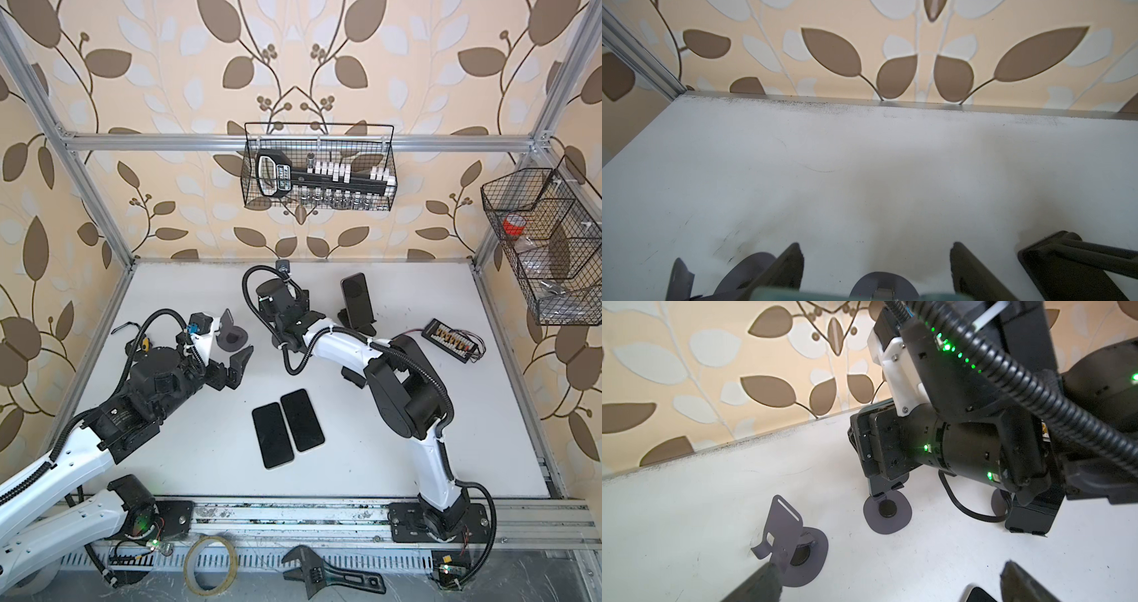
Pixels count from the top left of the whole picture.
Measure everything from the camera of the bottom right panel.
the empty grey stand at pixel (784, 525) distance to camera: 0.273 meters
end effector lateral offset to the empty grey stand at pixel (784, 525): left by 0.130 meters
